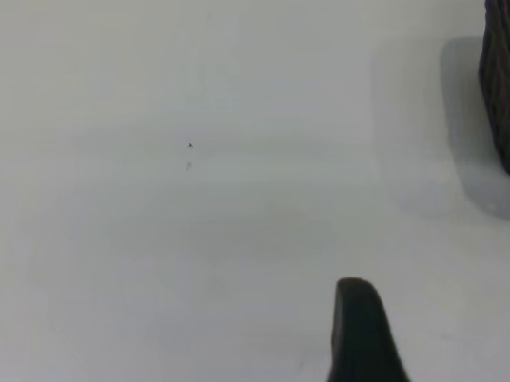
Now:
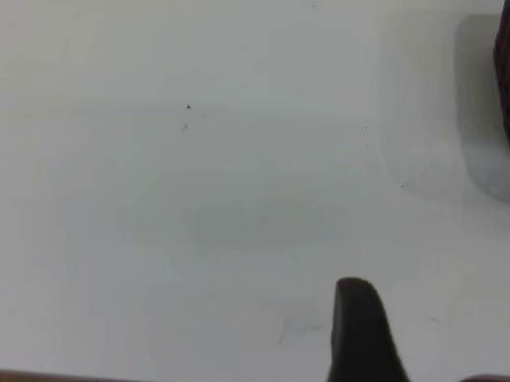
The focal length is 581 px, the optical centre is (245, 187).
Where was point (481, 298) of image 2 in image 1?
[487, 313]
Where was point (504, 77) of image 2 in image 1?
[491, 98]
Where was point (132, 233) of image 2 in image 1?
[147, 272]
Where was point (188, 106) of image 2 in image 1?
[191, 145]
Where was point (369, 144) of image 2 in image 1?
[368, 171]
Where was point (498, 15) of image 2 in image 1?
[480, 39]
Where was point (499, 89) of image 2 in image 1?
[486, 109]
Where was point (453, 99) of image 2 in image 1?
[443, 121]
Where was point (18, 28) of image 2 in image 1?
[22, 81]
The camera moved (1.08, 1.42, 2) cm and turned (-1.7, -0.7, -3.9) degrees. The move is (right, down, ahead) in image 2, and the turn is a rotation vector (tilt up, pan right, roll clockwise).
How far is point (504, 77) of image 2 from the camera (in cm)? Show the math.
Same point in image 1: (491, 98)
Lens distortion: small
With the camera's turn undone = (491, 98) rotated by (1.7, 0.7, 3.9) degrees = (507, 97)
Disparity in y = 97 - 77 = 20 px
Pixels from centre = 97 - 187 = -90 px
Depth = (focal length * move down - pixels from centre * move ahead) / disparity = (581 * 1.42 - (-90) * 2) / 20 = (825.02 - (-180)) / 20 = 1005.02 / 20 = 50.3 cm
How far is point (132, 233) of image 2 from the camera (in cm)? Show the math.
Same point in image 1: (147, 272)
Lens distortion: small
With the camera's turn undone = (147, 272) rotated by (1.7, 0.7, 3.9) degrees = (150, 248)
Disparity in x = 150 - 132 = 18 px
Pixels from centre = 150 - 245 = -95 px
Depth = (focal length * move right - pixels from centre * move ahead) / disparity = (581 * 1.08 - (-95) * 2) / 18 = (627.48 - (-190)) / 18 = 817.48 / 18 = 45.4 cm
